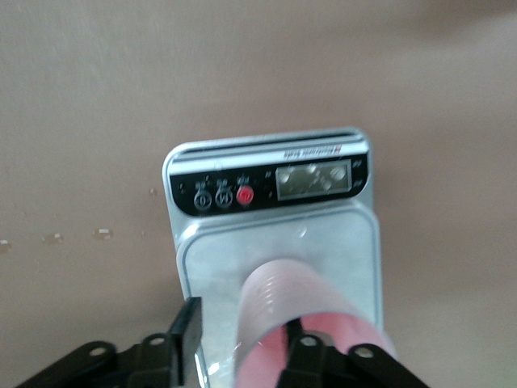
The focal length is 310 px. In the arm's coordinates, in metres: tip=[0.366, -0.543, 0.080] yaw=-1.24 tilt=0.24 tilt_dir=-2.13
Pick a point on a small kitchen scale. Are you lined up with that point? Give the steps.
Small kitchen scale: pixel (259, 200)
Spot straight below the gripper: (241, 315)
Gap right in the picture ~ 0.021 m
Gap up in the picture ~ 0.045 m
Picture right, in the arm's axes = (cos(yaw), sin(yaw)) = (cos(-1.24), sin(-1.24)) = (0.325, -0.946)
Picture up, in the arm's axes = (-sin(yaw), cos(yaw)) = (0.946, 0.325)
Move = gap right * picture right + gap up * picture up = 0.021 * (0.325, -0.946) + 0.045 * (0.946, 0.325) = (0.049, -0.005) m
Target = tip + move = (0.366, -0.543) + (0.049, -0.005) = (0.415, -0.548) m
Length of the move = sqrt(0.049**2 + (-0.005)**2) = 0.049 m
Lined up (within 0.02 m)? 0.049 >= 0.02, so no
